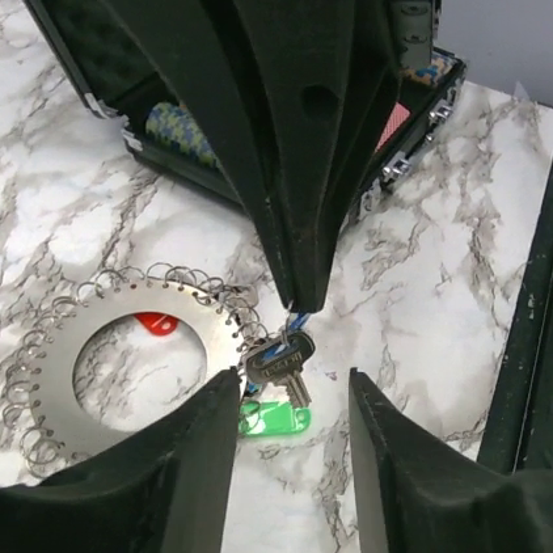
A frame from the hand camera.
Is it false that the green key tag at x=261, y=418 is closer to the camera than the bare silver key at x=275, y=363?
Yes
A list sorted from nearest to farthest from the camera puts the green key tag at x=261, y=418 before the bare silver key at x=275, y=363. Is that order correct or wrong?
Wrong
